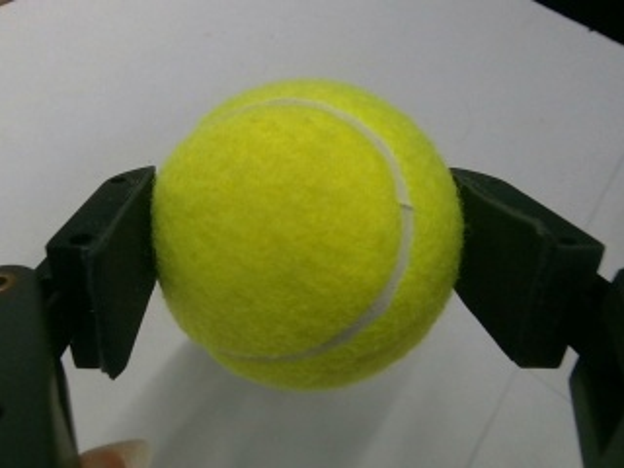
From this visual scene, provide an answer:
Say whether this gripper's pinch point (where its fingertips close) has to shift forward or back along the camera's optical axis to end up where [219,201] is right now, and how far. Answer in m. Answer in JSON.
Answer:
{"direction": "back", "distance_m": 0.025}

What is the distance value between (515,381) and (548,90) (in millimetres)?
180

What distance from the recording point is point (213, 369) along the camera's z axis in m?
0.142

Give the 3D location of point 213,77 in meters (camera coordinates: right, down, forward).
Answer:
(-0.051, -0.081, 0.215)

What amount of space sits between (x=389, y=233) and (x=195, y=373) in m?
0.093

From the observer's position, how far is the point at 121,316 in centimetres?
8.1

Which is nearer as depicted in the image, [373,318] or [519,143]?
[373,318]

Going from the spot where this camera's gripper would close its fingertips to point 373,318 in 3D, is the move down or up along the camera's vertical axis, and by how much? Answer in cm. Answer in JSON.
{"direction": "down", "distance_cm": 2.1}

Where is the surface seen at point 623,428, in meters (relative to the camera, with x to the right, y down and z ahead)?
(0.044, 0.028, 0.064)

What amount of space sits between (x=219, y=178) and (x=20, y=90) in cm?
16.8

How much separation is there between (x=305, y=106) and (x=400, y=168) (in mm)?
23

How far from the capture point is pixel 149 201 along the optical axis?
0.097 m

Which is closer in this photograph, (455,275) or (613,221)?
(455,275)

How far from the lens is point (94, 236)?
2.92 inches

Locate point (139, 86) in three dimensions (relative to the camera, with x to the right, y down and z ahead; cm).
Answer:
(-8.6, -7.3, 20.2)

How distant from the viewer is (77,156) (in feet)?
0.572

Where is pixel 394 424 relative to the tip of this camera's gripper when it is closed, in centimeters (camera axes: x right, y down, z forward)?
(3.3, 6.9, 3.8)

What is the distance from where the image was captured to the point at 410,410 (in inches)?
5.88

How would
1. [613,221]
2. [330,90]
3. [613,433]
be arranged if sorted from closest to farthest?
[613,433] → [330,90] → [613,221]

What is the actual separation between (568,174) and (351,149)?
0.188m

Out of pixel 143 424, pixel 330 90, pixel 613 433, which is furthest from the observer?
pixel 143 424

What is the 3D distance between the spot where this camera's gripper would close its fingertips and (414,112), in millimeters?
147

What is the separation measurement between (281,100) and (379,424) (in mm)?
112

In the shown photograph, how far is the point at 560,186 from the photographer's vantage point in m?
0.221

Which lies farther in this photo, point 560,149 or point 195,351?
point 560,149

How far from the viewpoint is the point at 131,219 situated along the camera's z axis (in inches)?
3.40

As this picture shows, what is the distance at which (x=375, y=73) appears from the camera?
23.9cm
